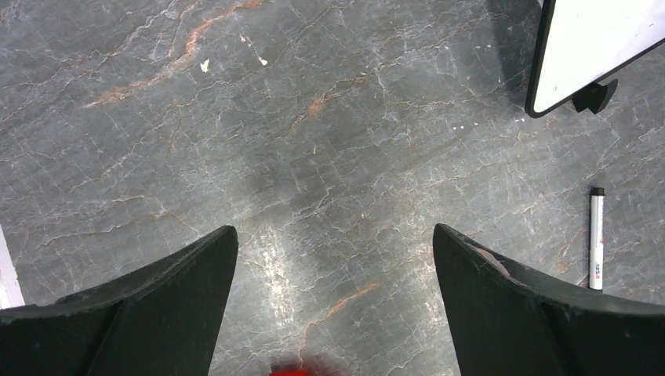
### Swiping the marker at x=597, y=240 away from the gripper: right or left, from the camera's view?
right

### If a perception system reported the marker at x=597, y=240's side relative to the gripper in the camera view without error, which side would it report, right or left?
right

